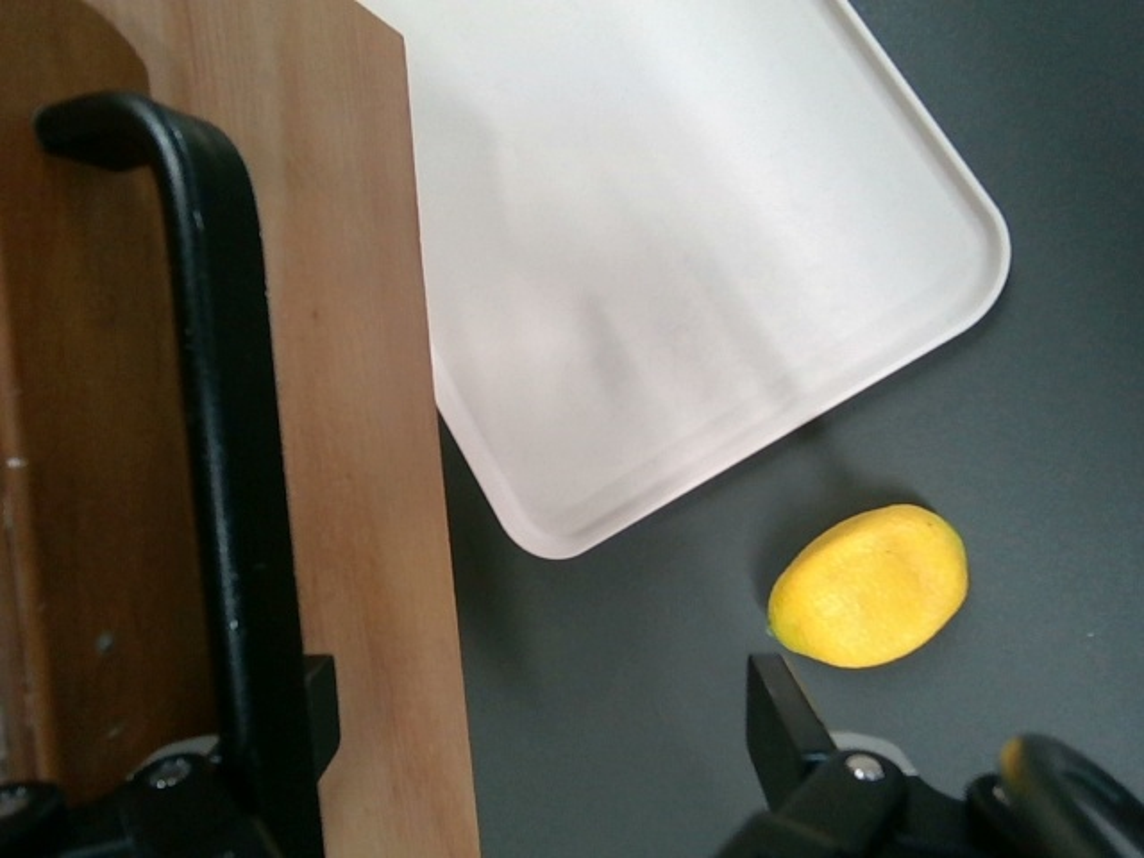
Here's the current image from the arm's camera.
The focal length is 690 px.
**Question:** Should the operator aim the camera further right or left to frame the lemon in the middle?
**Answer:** Right.

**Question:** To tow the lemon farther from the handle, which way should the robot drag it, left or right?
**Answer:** Right.

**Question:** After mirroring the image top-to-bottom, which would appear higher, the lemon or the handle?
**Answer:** The lemon.

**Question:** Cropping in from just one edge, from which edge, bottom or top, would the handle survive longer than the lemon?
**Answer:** Bottom.

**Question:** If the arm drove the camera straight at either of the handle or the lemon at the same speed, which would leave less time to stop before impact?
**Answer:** The handle.

